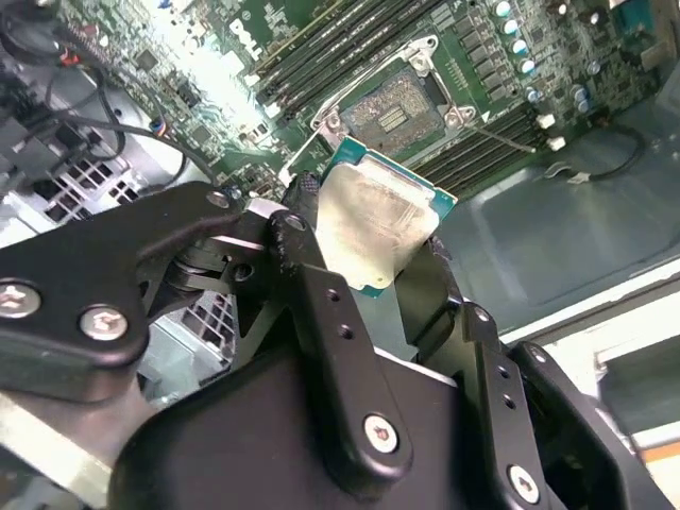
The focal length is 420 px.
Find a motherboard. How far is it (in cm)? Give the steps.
Location: (465, 90)
Edges: (135, 99), (642, 99)
Size in the image = 642 - 135 = 507 px
Physical size ≈ 35.7 cm
Depth = focal length * physical size / size in the image = 420 * 35.7 / 507 = 29.6 cm
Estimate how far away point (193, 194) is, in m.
0.100
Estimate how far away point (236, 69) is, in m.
0.286
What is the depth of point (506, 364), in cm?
9.7
